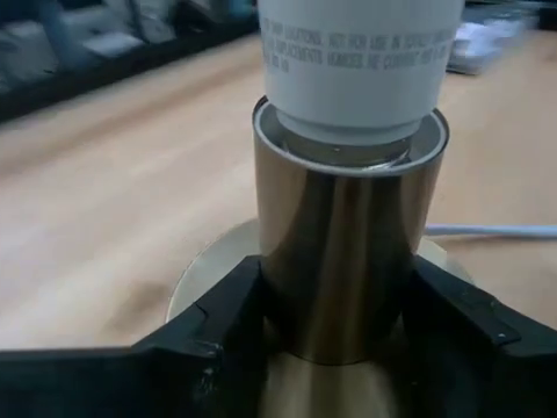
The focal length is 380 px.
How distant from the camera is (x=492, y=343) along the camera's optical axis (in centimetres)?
5.9

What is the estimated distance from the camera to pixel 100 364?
3.7 cm

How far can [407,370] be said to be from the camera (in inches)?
3.67

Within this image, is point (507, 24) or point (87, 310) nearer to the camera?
point (87, 310)

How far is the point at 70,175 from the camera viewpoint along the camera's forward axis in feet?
0.726

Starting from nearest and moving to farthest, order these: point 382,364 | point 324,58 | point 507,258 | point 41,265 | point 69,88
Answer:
1. point 324,58
2. point 382,364
3. point 507,258
4. point 41,265
5. point 69,88

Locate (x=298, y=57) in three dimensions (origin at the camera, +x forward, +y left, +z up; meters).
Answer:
(0.055, -0.003, 0.022)

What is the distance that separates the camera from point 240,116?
0.263m

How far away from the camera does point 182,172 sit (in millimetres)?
213

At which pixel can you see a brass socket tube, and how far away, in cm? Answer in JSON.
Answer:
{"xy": [346, 256], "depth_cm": 7.0}

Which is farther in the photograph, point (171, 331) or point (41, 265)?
point (41, 265)

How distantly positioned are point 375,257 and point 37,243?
0.167 m

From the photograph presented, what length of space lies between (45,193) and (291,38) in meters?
0.202

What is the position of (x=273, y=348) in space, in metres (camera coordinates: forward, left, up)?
(0.099, 0.001, -0.037)

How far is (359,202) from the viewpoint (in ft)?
0.204

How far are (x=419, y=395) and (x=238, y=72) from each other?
30.1 centimetres

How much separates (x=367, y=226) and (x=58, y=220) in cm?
17.4

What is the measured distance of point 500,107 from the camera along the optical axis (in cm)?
24.1
